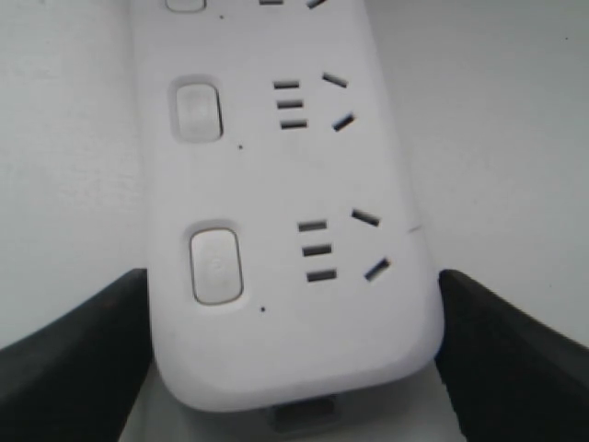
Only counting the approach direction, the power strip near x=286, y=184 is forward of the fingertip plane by 0.7 centimetres.
